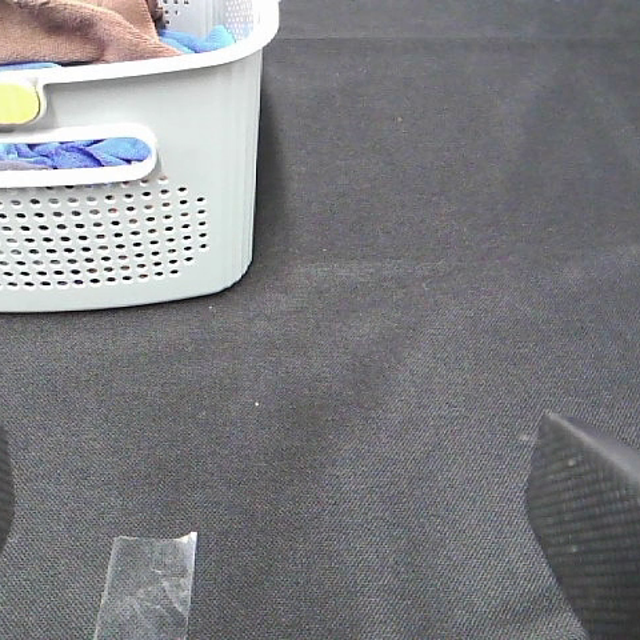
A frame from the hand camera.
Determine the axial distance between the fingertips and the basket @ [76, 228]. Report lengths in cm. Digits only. 26.6
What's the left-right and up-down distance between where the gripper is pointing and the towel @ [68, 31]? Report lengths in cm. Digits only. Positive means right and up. [-13.4, +7.7]
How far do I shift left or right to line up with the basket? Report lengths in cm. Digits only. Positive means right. -10.8
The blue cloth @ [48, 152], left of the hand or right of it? left
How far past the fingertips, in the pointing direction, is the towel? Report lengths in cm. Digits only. 38.7
